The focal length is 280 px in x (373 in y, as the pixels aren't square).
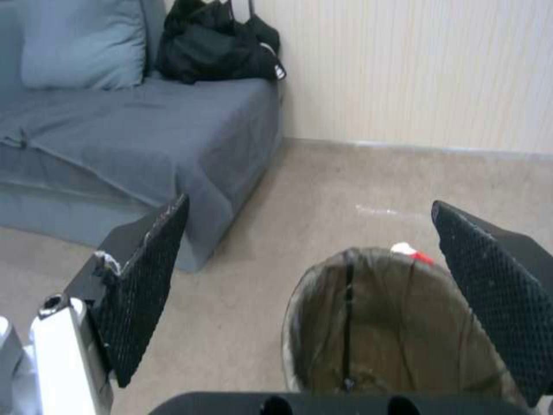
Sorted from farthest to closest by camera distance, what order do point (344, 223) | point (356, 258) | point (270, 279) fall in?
point (344, 223), point (270, 279), point (356, 258)

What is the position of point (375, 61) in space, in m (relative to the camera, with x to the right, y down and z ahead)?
(0.391, -0.449, 1.123)

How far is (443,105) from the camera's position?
111.0 centimetres

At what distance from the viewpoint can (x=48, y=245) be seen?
3.187 ft

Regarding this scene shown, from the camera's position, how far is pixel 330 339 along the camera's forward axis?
46.6 centimetres

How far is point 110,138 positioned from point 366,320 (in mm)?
728

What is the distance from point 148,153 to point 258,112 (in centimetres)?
41.2

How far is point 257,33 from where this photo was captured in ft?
3.748

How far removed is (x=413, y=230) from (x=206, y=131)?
25.16 inches

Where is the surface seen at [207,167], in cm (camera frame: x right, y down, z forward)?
(-17.5, -8.1, 70.0)

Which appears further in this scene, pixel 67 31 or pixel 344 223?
pixel 67 31

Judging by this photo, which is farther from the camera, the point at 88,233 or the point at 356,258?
the point at 88,233

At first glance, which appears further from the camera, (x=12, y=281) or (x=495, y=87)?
(x=495, y=87)

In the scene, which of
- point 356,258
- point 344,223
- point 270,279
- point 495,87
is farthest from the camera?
point 495,87

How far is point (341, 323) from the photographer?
46.3cm

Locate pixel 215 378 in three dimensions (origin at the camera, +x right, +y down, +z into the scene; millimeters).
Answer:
(-132, 267, 598)

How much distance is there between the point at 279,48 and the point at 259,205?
0.553 metres

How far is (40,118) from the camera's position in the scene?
902 mm

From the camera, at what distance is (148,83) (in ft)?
3.814

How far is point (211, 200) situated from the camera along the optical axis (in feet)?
2.323

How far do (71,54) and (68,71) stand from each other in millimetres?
56

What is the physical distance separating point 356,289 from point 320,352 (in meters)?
0.099

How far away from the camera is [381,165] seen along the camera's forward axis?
112.8cm
